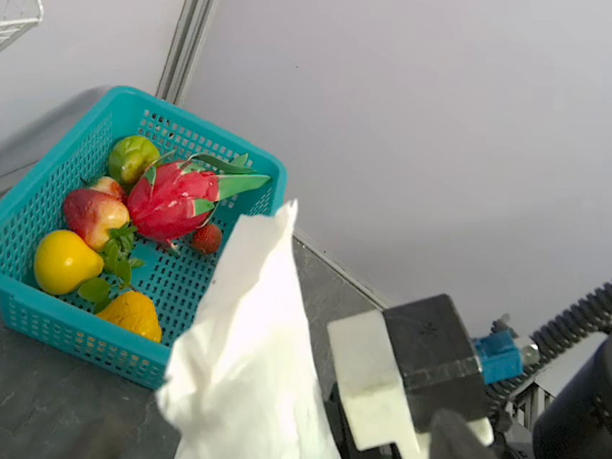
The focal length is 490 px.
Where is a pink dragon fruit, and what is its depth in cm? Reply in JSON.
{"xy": [174, 197], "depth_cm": 57.9}
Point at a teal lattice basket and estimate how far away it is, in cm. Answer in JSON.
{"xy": [0, 245], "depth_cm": 44.8}
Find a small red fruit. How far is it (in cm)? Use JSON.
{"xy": [207, 236], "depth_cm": 63.2}
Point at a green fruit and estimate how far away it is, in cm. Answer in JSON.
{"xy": [135, 151], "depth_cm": 64.0}
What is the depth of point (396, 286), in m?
0.79
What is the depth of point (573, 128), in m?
0.61
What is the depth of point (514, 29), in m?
0.60
